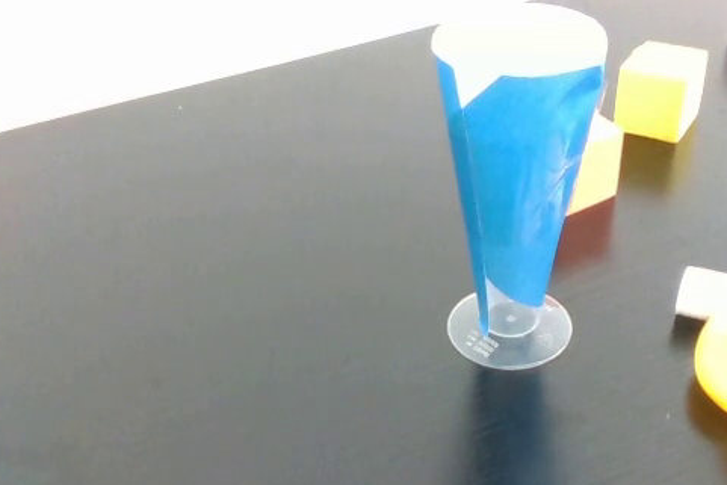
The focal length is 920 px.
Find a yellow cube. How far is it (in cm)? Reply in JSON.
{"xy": [662, 76], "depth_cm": 46.6}
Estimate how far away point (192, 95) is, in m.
0.587
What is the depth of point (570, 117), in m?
0.293
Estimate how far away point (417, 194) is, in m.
0.481
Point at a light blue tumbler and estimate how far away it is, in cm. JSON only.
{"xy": [522, 65], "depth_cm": 28.8}
